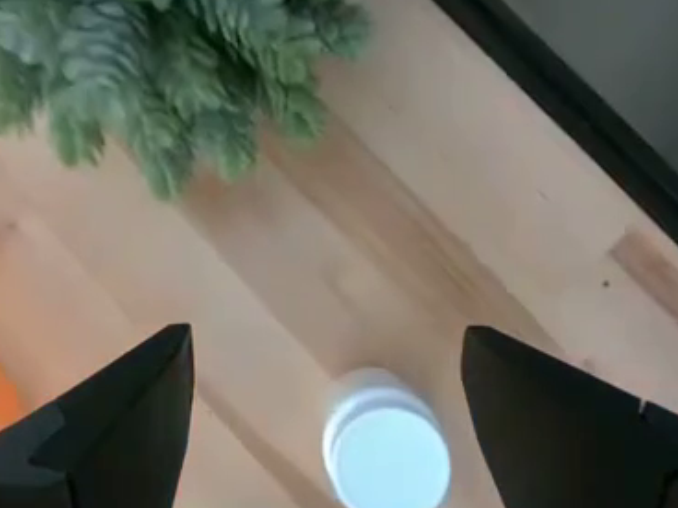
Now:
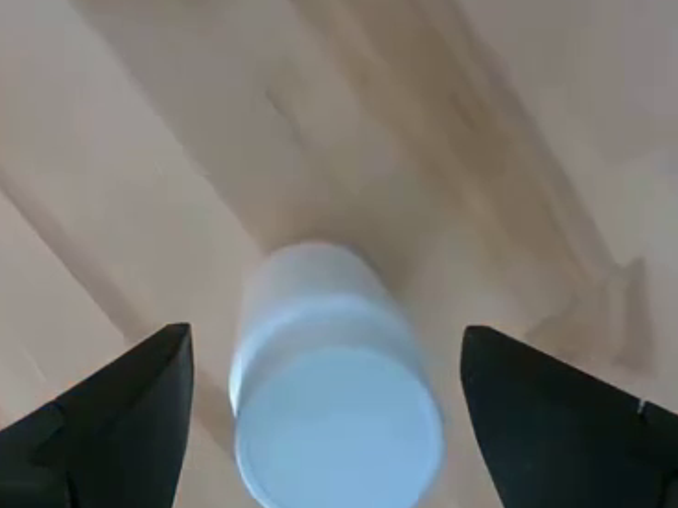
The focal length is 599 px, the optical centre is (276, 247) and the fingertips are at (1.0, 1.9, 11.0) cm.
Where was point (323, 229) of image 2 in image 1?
[369, 359]
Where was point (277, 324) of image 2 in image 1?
[346, 409]
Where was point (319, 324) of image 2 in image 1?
[371, 403]
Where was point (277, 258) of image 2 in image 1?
[341, 379]
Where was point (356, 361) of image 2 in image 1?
[395, 419]
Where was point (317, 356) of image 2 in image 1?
[372, 418]
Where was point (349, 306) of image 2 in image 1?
[389, 394]
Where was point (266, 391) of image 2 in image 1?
[344, 445]
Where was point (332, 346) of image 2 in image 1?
[381, 411]
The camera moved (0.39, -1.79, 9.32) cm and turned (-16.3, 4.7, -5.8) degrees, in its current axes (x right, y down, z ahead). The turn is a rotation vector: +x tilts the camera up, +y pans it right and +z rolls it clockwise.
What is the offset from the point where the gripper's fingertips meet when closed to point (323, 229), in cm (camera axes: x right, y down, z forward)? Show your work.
In image 1: (369, 359)
Lens distortion: small
Without the rotation = (369, 359) rotated by (16.3, -4.7, 5.8) degrees = (315, 193)
Shift in y = 193 − 229 = -36 px
Pixels from centre = 193 − 247 = -54 px
Depth = (focal length × move down − pixels from centre × move ahead) / shift = (599 × (-1.79) − (-54) × 9.32) / (-36) = (-1072.21 − (-503.28)) / (-36) = -568.93 / (-36) = 15.8 cm
Right of the camera = (x − centre x) × depth / focal length = (323 − 276) × 15.8 / 599 = 1.2 cm
Down from the camera = (y − centre y) × depth / focal length = (229 − 247) × 15.8 / 599 = -0.5 cm
Offset = (right, down, depth) − fingertips = (1.2, -0.5, 15.8) − (1.0, 1.9, 11.0) = (0.2, -2.4, 4.8) cm
Would closing now pinch that exact spot? no
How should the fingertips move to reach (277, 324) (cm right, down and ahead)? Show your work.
In image 1: (346, 409)
Lens distortion: small
Without the rotation = (346, 409) rotated by (16.3, -4.7, 5.8) degrees = (287, 238)
Shift in y = 238 − 324 = -86 px
Pixels from centre = 238 − 247 = -9 px
Depth = (focal length × move down − pixels from centre × move ahead) / shift = (599 × (-1.79) − (-9) × 9.32) / (-86) = (-1072.21 − (-83.88)) / (-86) = -988.33 / (-86) = 11.5 cm
Right of the camera = (x − centre x) × depth / focal length = (277 − 276) × 11.5 / 599 = 0.0 cm
Down from the camera = (y − centre y) × depth / focal length = (324 − 247) × 11.5 / 599 = 1.5 cm
Offset = (right, down, depth) − fingertips = (0.0, 1.5, 11.5) − (1.0, 1.9, 11.0) = (-1.0, -0.4, 0.5) cm
Would closing now pinch that exact spot? maybe
